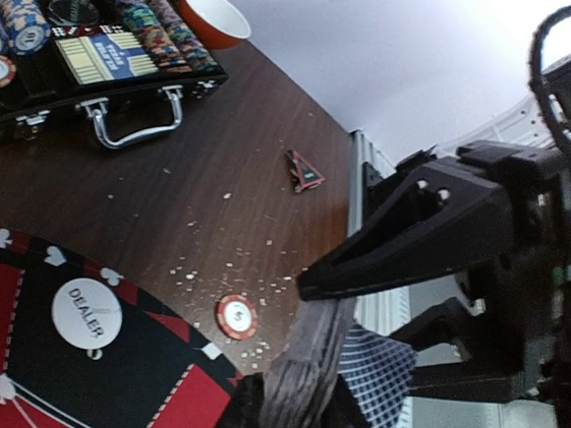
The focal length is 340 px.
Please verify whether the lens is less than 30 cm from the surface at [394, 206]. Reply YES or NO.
YES.
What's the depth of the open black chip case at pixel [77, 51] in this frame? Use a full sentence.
The range from the camera to the open black chip case at pixel [77, 51] is 25.0 cm.
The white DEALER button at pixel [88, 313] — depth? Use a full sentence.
From the lens, the white DEALER button at pixel [88, 313] is about 18.9 cm away.
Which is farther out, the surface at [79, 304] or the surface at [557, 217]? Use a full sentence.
Measured from the camera, the farther of the surface at [79, 304] and the surface at [557, 217] is the surface at [79, 304].
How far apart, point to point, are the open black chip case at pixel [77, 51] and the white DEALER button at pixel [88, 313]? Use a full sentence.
Measured in 3D, the distance from the open black chip case at pixel [77, 51] to the white DEALER button at pixel [88, 313] is 23.0 cm.
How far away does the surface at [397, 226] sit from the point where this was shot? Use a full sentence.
Seen from the camera, the surface at [397, 226] lies at a depth of 13.4 cm.
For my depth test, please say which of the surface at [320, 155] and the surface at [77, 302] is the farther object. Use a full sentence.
Of the two, the surface at [320, 155] and the surface at [77, 302], the farther is the surface at [320, 155].
